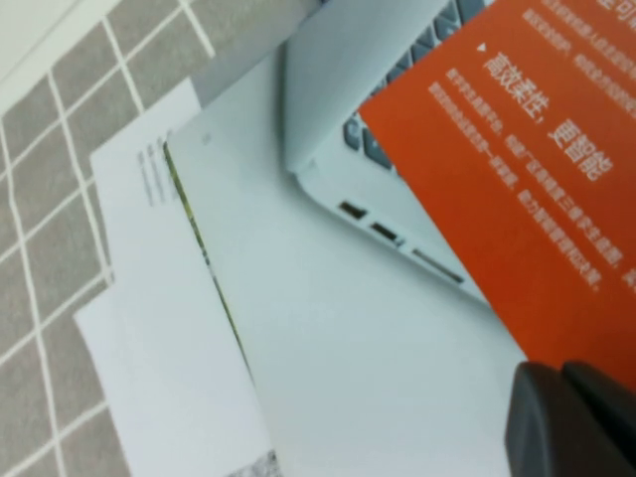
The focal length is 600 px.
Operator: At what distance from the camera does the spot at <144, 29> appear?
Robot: 270 mm
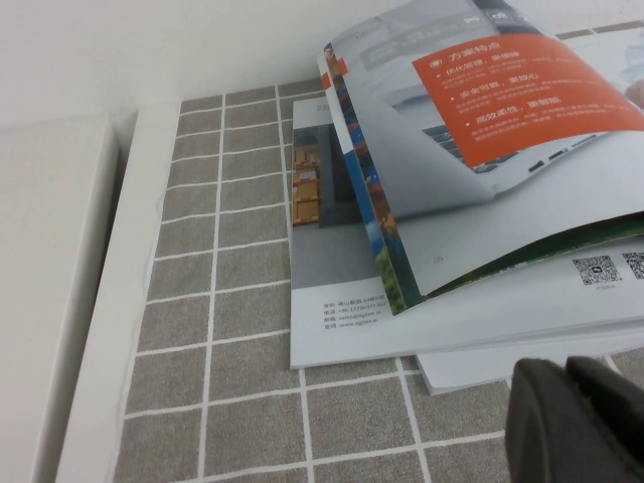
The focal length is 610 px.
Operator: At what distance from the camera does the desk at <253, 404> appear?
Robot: 296 mm
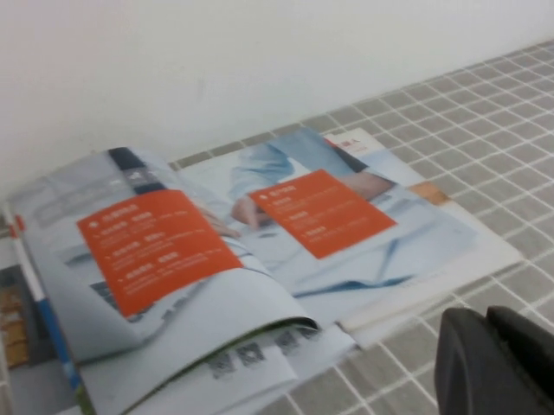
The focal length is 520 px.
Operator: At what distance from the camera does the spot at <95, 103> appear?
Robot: 559 mm
